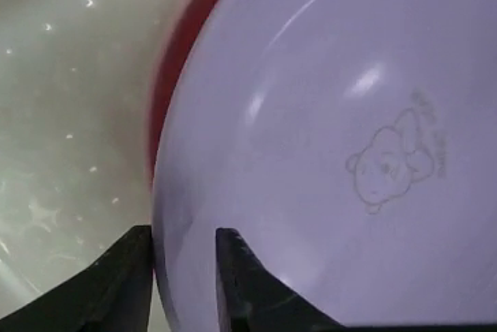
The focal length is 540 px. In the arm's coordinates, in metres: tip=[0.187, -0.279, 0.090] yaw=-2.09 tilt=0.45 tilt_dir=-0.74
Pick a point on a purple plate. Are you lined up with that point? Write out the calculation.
Purple plate: pixel (407, 107)
Spot straight below the gripper: (188, 216)
Error right in the image: about 0.083 m
Error up in the image: about 0.018 m
Image right, in the arm's axes = (cos(yaw), sin(yaw)) = (cos(-2.09), sin(-2.09)) = (-0.496, -0.868)
Image up, in the arm's axes = (-sin(yaw), cos(yaw)) = (0.868, -0.496)
Move = error right * image right + error up * image up = 0.083 * (-0.496, -0.868) + 0.018 * (0.868, -0.496) = (-0.026, -0.081) m
Target = tip + move = (0.187, -0.279) + (-0.026, -0.081) = (0.161, -0.360) m
Distance to move = sqrt((-0.026)^2 + (-0.081)^2) = 0.085 m
Lined up (within 0.02 m)? 0.085 >= 0.02, so no
